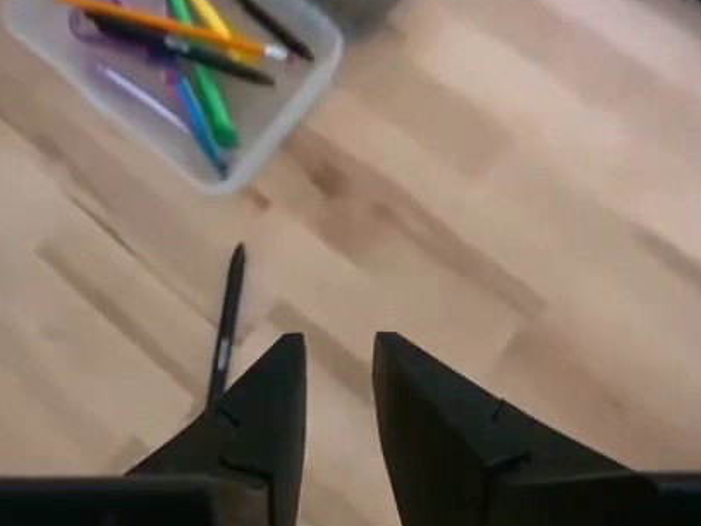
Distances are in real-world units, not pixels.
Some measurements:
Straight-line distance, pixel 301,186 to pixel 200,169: 0.07 m.
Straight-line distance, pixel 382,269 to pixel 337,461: 0.12 m.
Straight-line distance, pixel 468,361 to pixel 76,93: 0.33 m.
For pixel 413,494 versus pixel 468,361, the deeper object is pixel 468,361.
